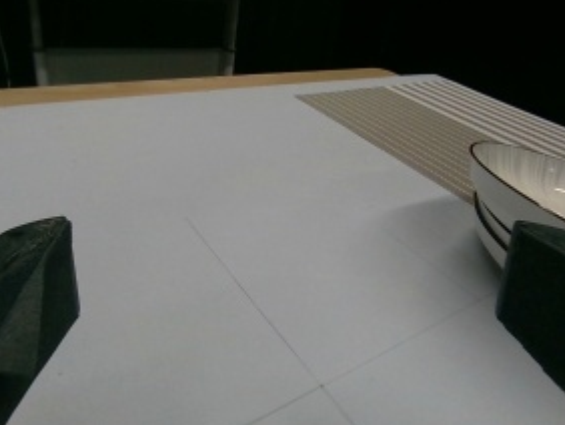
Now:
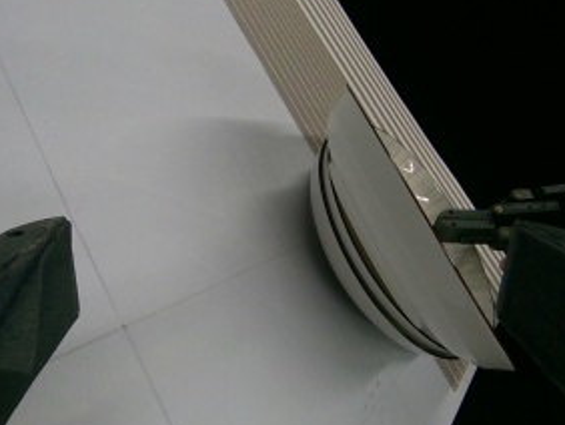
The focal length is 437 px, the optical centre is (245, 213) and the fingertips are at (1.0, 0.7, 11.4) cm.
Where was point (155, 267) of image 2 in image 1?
[340, 335]
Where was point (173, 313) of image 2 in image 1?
[367, 371]
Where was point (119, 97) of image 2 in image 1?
[277, 219]
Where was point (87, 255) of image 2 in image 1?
[277, 335]
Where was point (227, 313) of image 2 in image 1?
[426, 365]
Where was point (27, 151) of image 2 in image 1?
[216, 271]
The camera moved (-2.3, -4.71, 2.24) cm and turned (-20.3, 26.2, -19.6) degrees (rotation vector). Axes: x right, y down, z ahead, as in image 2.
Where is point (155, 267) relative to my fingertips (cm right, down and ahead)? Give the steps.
In image 1: (340, 335)
Lens distortion: small
Without the rotation = (340, 335) rotated by (20.3, -26.2, 19.6) degrees = (119, 168)
Shift in y = 168 − 267 = -99 px
Pixels from centre = 168 − 213 = -45 px
Depth = (focal length × move down − pixels from centre × move ahead) ÷ shift = (437 × (-4.71) − (-45) × 2.24) ÷ (-99) = (-2058.27 − (-100.8)) ÷ (-99) = -1957.47 ÷ (-99) = 19.8 cm
Right of the camera = (x − centre x) × depth ÷ focal length = (155 − 245) × 19.8 ÷ 437 = -4.1 cm
Down from the camera = (y − centre y) × depth ÷ focal length = (267 − 213) × 19.8 ÷ 437 = 2.4 cm
From the fingertips = (right, down, depth) − fingertips = (-4.1, 2.4, 19.8) − (1.0, 0.7, 11.4) = (-5.1, 1.7, 8.4) cm
Would closing now pinch that exact spot? no
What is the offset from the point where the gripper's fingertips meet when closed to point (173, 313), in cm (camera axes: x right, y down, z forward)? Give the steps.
In image 1: (367, 371)
Lens distortion: small
Without the rotation = (367, 371) rotated by (20.3, -26.2, 19.6) degrees = (133, 206)
Shift in y = 206 − 313 = -107 px
Pixels from centre = 206 − 213 = -7 px
Depth = (focal length × move down − pixels from centre × move ahead) ÷ shift = (437 × (-4.71) − (-7) × 2.24) ÷ (-107) = (-2058.27 − (-15.68)) ÷ (-107) = -2042.59 ÷ (-107) = 19.1 cm
Right of the camera = (x − centre x) × depth ÷ focal length = (173 − 245) × 19.1 ÷ 437 = -3.1 cm
Down from the camera = (y − centre y) × depth ÷ focal length = (313 − 213) × 19.1 ÷ 437 = 4.4 cm
From the fingertips = (right, down, depth) − fingertips = (-3.1, 4.4, 19.1) − (1.0, 0.7, 11.4) = (-4.1, 3.7, 7.7) cm
Would closing now pinch that exact spot? no
